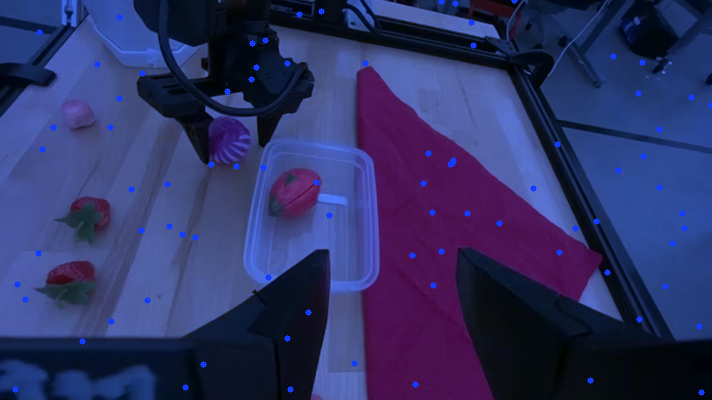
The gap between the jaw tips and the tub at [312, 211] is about 0.31 m.
